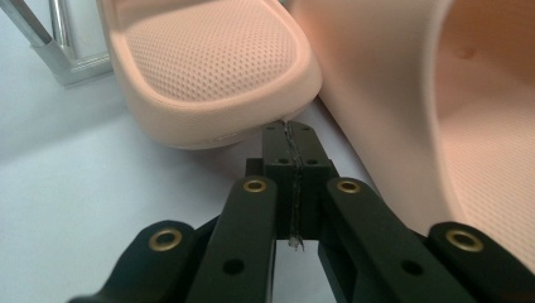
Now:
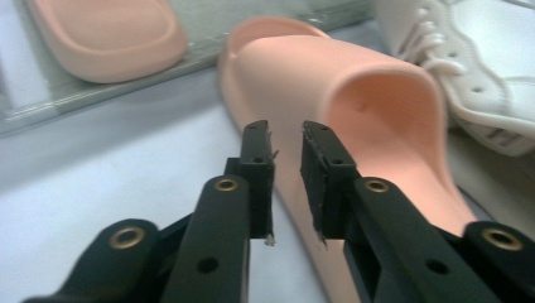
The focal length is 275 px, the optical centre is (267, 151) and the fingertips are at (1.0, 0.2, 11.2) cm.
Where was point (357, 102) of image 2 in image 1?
[460, 48]
